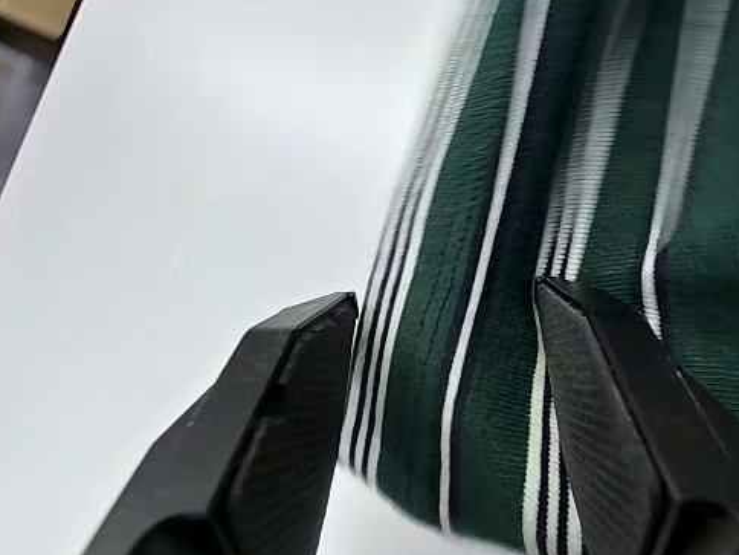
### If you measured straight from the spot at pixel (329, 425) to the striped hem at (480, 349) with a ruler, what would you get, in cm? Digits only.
3

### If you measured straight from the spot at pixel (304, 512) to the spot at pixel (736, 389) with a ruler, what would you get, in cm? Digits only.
7

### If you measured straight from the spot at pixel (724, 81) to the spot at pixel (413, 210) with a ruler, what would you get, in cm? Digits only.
7

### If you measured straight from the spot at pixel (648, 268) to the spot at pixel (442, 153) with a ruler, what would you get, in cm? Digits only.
5

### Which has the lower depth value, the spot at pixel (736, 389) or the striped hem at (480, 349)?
spot at pixel (736, 389)

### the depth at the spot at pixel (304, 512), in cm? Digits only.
7

